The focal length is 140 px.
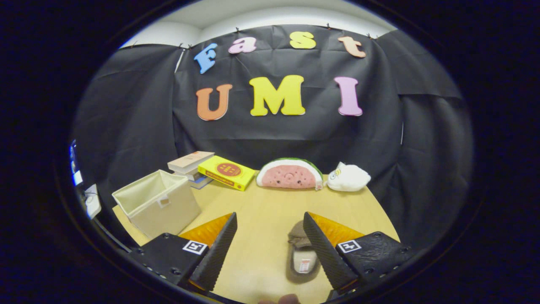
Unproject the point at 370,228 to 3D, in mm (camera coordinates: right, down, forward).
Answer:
(305, 269, 277)

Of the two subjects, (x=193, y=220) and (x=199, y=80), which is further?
(x=199, y=80)

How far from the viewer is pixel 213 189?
0.593 metres

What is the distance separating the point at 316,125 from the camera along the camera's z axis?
2.640ft

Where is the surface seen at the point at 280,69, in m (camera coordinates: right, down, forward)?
(0.044, -0.642, 0.738)

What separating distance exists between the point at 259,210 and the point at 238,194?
0.149 metres

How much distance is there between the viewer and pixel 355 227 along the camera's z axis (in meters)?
0.304

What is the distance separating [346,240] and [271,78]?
95.9cm

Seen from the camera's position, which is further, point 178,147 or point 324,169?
point 178,147

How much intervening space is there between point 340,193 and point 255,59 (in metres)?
1.085

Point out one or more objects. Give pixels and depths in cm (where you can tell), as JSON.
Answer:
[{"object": "storage box", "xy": [158, 203]}, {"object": "watermelon toy", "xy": [289, 173], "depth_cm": 58.2}, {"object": "table", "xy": [261, 211], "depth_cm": 45.1}, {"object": "white plush", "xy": [347, 177], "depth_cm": 50.9}]

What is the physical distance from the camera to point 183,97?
0.863m

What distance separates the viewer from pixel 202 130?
95.7 cm

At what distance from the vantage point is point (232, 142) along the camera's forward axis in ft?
3.078

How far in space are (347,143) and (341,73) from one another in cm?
55.1

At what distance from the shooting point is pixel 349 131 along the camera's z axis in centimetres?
77.0

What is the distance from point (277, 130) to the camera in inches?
34.01

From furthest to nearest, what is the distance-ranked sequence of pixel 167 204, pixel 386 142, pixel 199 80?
pixel 199 80 → pixel 386 142 → pixel 167 204
